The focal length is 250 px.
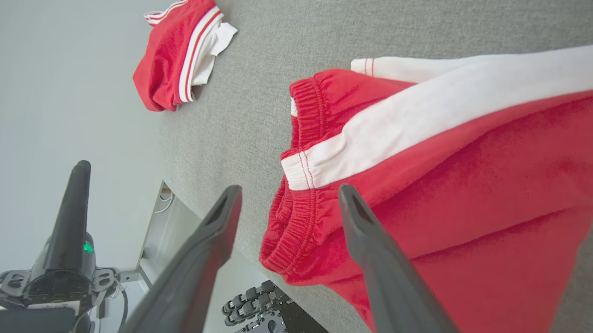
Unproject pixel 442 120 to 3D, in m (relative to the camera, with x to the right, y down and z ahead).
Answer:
(0.065, -0.021, 0.109)

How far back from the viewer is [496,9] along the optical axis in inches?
5.06

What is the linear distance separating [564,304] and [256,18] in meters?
0.328

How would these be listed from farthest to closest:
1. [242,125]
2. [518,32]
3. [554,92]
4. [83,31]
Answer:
1. [83,31]
2. [242,125]
3. [518,32]
4. [554,92]

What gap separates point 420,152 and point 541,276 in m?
0.077

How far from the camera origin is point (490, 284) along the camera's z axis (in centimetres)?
11.5

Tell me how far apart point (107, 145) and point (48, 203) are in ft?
0.807

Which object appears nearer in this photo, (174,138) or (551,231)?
(551,231)

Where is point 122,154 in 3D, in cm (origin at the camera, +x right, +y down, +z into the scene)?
(-59.8, -4.1, 82.7)

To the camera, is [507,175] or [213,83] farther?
[213,83]

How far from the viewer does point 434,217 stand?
120mm

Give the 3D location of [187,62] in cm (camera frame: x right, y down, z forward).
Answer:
(-13.5, -12.9, 30.1)

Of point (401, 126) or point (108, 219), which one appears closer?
point (401, 126)

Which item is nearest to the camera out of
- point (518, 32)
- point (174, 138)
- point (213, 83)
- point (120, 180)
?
point (518, 32)

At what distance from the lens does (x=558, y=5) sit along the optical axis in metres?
0.112

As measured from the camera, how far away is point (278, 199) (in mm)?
184

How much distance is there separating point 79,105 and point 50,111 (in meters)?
0.072

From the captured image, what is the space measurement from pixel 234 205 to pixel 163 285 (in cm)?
3.7

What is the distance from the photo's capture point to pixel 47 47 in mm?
613

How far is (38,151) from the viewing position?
670mm

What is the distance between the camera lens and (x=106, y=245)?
34.97 inches

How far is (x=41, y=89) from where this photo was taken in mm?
632

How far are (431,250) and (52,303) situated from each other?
0.249 meters
